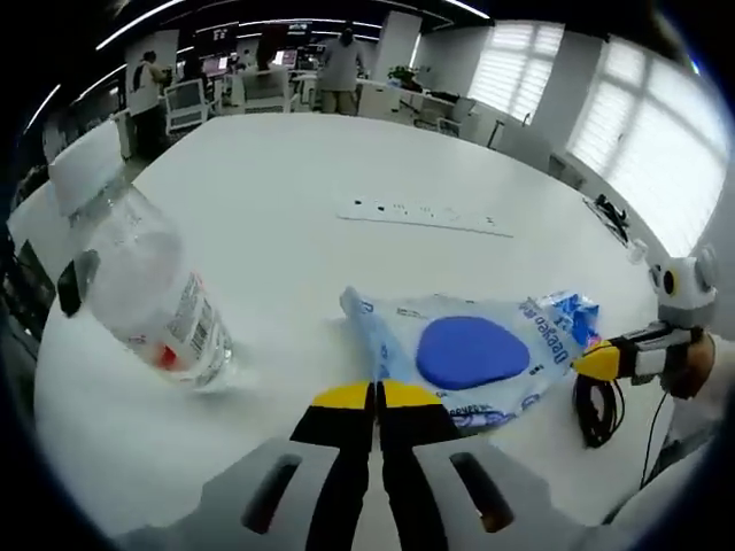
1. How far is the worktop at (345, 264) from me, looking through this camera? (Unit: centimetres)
25.2 cm.
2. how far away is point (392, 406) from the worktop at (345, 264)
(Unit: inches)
7.3 in.
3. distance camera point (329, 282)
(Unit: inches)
9.2 in.
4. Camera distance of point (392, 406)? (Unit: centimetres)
8.0 cm.
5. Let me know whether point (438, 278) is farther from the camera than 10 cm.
Yes.
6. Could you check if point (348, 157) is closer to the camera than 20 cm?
No.
